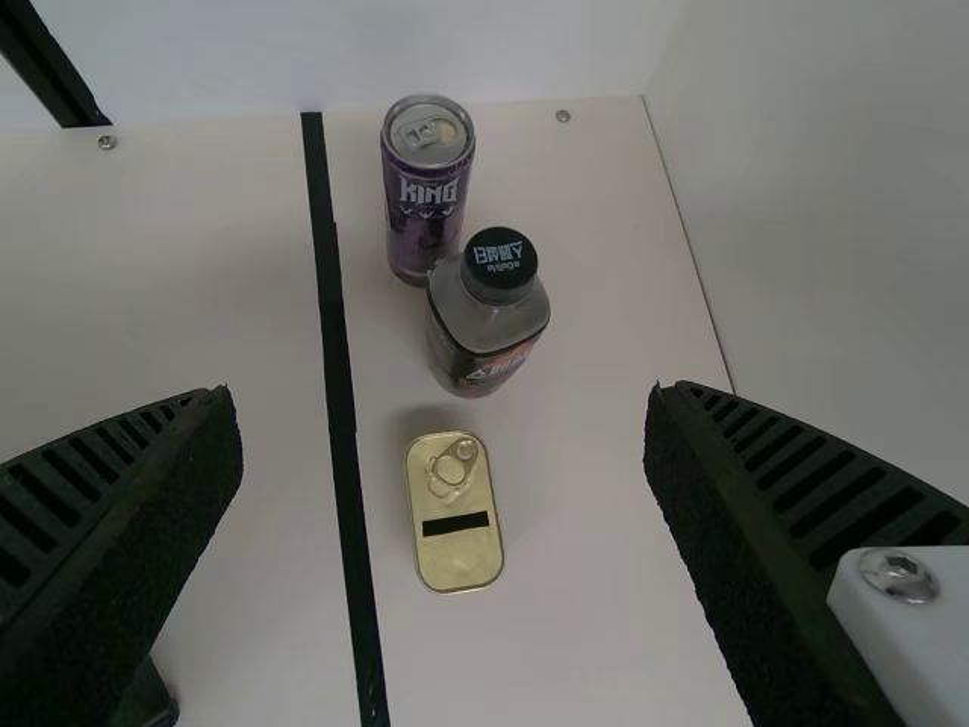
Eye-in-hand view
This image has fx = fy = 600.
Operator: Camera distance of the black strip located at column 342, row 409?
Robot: About 44.2 centimeters
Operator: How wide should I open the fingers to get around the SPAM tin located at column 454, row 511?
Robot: About 5.3 centimeters
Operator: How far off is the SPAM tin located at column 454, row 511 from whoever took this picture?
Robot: About 38.3 centimeters
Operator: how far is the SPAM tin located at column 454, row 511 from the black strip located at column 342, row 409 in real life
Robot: About 12.0 centimeters
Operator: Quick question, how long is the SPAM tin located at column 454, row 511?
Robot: About 10.1 centimeters
